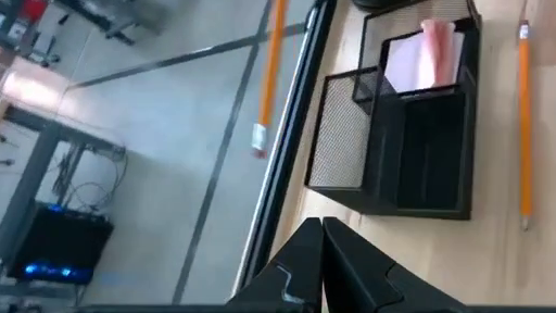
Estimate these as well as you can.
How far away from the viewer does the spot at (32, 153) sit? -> 237 cm.
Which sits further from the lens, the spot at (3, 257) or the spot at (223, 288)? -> The farther one is the spot at (3, 257).
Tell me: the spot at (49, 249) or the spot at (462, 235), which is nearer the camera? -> The spot at (462, 235) is the nearer one.
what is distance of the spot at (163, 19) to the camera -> Estimated at 340 cm.
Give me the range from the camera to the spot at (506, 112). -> 30 cm or so.
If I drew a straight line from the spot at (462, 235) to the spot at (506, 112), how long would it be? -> Somewhere around 11 cm.
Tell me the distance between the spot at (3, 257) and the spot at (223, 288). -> Just about 167 cm.
